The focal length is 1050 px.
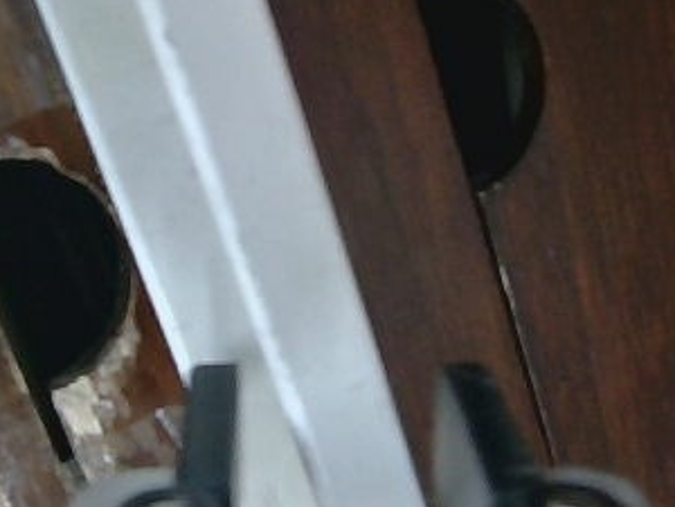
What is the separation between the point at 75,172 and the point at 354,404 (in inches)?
2.12

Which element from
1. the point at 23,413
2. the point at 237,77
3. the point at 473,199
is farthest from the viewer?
the point at 473,199

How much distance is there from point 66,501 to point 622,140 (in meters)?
0.114

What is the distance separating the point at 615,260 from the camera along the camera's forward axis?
19.9cm

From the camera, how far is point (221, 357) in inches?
6.29

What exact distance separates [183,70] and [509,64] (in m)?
0.072

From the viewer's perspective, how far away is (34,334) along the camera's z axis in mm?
163

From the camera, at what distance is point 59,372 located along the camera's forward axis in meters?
0.166

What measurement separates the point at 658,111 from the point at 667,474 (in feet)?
0.239

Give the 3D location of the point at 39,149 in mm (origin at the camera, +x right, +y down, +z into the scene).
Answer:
(-45, -15, 154)

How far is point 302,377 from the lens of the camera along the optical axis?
0.144 meters

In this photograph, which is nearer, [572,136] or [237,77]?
[237,77]

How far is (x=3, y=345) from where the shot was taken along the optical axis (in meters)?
0.160

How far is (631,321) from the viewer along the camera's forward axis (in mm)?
204

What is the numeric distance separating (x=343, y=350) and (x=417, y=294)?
42 mm

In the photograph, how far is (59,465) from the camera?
169 mm

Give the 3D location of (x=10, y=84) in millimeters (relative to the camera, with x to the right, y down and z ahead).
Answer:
(-48, -25, 150)

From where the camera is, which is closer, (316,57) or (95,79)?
(95,79)

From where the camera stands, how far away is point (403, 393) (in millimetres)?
190

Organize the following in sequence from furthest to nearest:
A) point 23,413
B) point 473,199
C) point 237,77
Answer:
1. point 473,199
2. point 23,413
3. point 237,77

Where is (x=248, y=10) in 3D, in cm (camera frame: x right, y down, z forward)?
(-1.1, -3.0, 12.8)

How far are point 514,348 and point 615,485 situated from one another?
7.4 cm

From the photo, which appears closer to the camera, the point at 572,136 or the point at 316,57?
the point at 316,57
